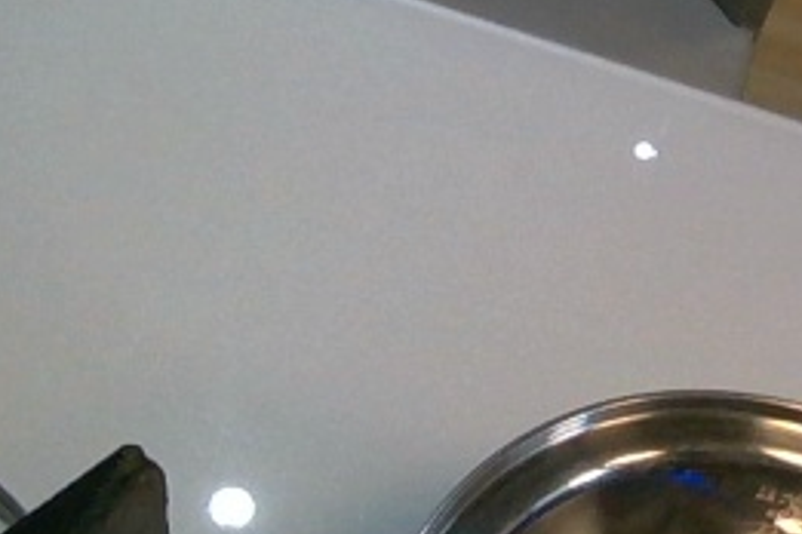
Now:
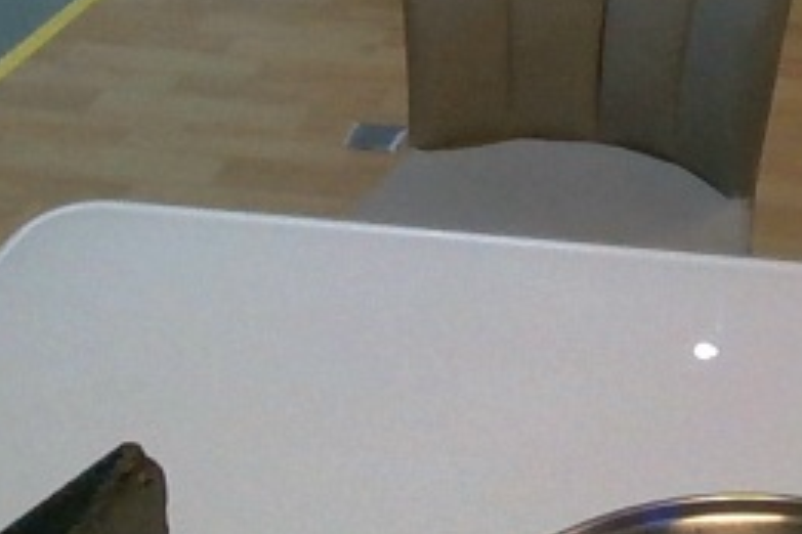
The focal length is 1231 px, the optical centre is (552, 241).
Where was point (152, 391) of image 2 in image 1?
[136, 131]
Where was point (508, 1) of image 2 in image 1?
out of view
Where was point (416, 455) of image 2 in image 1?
[413, 251]
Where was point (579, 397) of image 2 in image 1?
[584, 223]
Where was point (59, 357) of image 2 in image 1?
[53, 67]
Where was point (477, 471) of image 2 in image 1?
[473, 280]
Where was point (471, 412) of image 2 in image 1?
[474, 217]
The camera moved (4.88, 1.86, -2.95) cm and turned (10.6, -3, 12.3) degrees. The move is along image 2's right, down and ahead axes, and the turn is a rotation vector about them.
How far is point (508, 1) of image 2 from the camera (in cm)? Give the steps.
Same point in image 1: out of view, so can't triangulate
Depth by eye ≈ 158.4 cm
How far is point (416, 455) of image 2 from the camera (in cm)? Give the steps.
Same point in image 1: (413, 251)
Lens distortion: small
Corrected for the turn = (413, 251) rotated by (-10.6, 3, -12.3) degrees = (506, 503)
Parallax in x = 506 − 416 = 90 px
Pixels from centre = 506 − 552 = -46 px
Depth = (focal length × move right − pixels from centre × move ahead) / parallax = (1231 × 4.88 − (-46) × (-2.95)) / 90 = (6007.28 − 135.7) / 90 = 5871.58 / 90 = 65.2 cm
